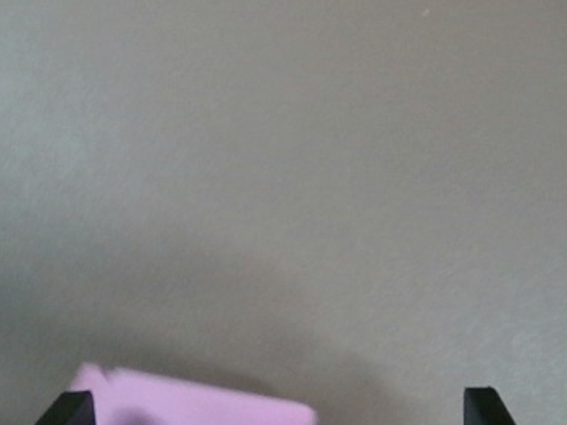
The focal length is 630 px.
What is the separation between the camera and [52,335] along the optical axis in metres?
0.22

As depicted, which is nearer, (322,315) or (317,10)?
(322,315)

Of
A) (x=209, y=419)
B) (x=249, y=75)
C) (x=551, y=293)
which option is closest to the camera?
(x=209, y=419)

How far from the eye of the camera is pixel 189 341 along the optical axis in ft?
0.72

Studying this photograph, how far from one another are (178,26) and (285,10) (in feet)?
0.14

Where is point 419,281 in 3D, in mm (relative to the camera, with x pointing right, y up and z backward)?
(48, -24, -221)

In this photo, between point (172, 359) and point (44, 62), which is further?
point (44, 62)

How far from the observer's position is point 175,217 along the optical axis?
23.0cm

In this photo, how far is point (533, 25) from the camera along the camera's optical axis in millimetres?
237

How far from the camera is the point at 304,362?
218 millimetres

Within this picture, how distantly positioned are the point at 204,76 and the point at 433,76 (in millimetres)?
88

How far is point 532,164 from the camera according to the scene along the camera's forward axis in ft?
0.74

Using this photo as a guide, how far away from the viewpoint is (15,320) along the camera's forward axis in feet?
0.74

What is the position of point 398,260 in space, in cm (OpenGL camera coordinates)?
(4.1, -1.7, -22.2)

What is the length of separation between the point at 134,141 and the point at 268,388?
0.10 m

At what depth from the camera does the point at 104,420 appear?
0.604 feet

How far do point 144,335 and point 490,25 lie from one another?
0.572 ft

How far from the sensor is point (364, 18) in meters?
0.24

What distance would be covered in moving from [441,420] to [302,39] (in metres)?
0.15

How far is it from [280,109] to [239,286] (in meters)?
0.07

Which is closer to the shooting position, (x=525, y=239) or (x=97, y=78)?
(x=525, y=239)

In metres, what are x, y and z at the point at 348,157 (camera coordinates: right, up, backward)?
(0.024, 0.021, -0.230)

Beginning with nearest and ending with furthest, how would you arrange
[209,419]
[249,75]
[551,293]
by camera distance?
[209,419], [551,293], [249,75]
